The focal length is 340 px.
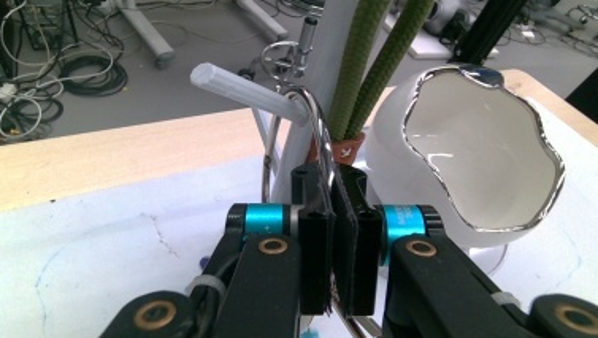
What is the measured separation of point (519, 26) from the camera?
2693mm

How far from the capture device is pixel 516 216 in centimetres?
24.4

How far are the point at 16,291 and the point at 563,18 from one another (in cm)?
387.0

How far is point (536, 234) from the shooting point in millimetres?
319

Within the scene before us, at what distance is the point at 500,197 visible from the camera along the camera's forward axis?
10.62 inches

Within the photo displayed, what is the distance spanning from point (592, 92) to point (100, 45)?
2245 mm

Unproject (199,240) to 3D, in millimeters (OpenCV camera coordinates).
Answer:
(-69, 49, 233)

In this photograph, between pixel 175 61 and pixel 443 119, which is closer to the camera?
pixel 443 119

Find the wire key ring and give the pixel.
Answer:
(321, 135)

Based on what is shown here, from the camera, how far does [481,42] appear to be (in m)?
1.213

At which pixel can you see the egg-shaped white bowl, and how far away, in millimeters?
(479, 156), 285 millimeters

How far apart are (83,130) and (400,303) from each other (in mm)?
1241

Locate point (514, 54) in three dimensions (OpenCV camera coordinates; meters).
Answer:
(1.435, -0.760, 2.317)

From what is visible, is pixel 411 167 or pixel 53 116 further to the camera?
pixel 53 116

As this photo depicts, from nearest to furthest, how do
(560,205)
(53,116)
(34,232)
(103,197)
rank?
1. (34,232)
2. (103,197)
3. (560,205)
4. (53,116)

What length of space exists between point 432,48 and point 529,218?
2001 mm

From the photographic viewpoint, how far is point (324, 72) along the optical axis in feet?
0.378

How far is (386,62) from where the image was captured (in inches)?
4.37

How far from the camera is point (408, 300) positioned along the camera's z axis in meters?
0.065
